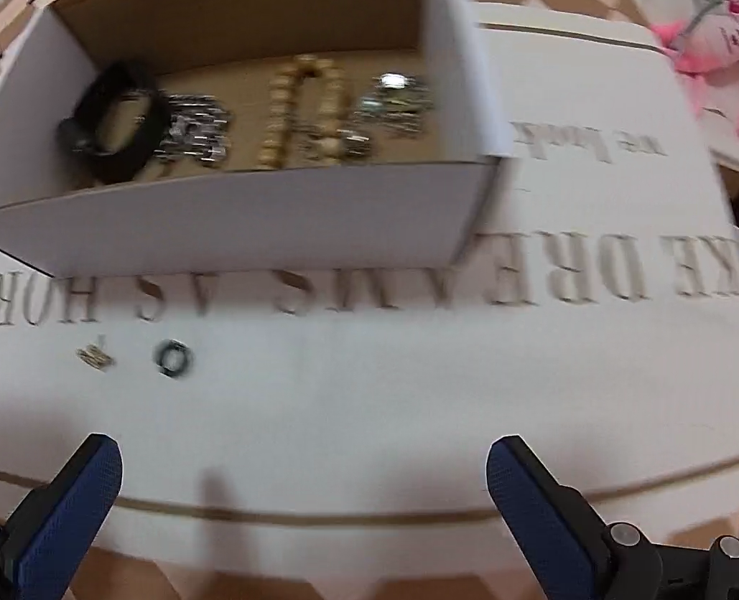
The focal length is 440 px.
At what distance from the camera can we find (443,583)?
0.134 metres

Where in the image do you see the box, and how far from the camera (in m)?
[235,235], 0.135 m

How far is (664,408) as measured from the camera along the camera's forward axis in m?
0.149

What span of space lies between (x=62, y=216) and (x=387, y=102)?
5.55 inches

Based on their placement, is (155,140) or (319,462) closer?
(319,462)

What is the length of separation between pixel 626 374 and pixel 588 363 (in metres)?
0.019

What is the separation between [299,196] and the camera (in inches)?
4.37

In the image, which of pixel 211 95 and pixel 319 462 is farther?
pixel 211 95

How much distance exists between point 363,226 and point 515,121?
10.6 centimetres

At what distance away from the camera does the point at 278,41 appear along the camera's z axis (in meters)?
0.188

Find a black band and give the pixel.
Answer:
[116, 130]

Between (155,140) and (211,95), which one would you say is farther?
(211,95)

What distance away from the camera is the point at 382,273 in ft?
0.544

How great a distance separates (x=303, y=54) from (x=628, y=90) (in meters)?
0.175

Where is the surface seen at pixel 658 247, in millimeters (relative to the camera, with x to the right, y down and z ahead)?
(131, -24, 167)

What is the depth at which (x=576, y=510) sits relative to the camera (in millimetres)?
77

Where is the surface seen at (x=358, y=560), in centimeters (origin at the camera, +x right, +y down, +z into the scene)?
(-0.1, 9.1, 13.7)

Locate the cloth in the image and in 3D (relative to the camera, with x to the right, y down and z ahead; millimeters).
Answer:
(449, 364), at (29, 23, 156)

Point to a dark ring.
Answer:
(174, 360)

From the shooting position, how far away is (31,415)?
0.497 feet

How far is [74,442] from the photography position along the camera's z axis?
14.9 cm

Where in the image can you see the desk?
(378, 385)
